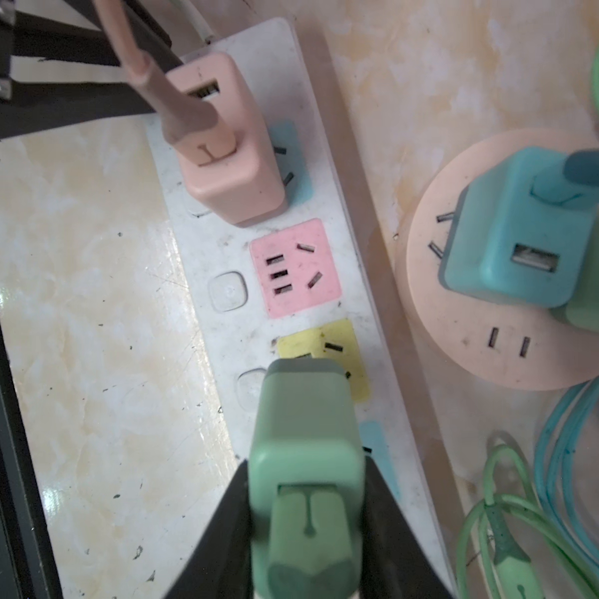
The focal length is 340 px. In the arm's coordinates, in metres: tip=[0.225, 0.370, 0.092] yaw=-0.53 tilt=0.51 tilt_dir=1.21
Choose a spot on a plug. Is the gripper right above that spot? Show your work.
Plug: at (237, 183)
Where the gripper would land: (302, 476)
Offset right in the image ~ -0.020 m
Offset up in the image ~ 0.078 m
Image right, in the arm's axes = (cos(yaw), sin(yaw)) = (cos(-0.53), sin(-0.53)) = (0.863, -0.506)
Image up, in the arm's axes = (-sin(yaw), cos(yaw)) = (0.506, 0.863)
Move = offset right * image right + offset up * image up = -0.020 * (0.863, -0.506) + 0.078 * (0.506, 0.863) = (0.022, 0.077) m
Target = tip + move = (0.225, 0.370) + (0.022, 0.077) = (0.247, 0.447) m
Distance to move = sqrt(0.022**2 + 0.077**2) = 0.080 m
Lined up (within 0.02 m)? 0.080 >= 0.02, so no
